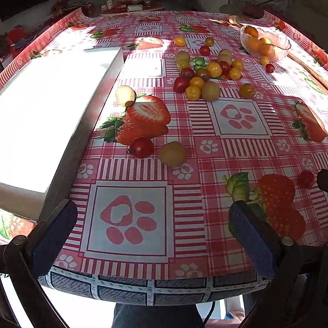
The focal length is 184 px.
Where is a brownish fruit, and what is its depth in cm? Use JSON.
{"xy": [172, 153], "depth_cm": 16.1}
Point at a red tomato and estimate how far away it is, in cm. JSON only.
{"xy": [141, 147], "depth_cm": 16.9}
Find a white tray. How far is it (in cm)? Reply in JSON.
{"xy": [31, 120], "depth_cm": 21.8}
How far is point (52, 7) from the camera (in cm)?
235.8
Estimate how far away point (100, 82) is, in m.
0.206
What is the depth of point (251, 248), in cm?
7.2
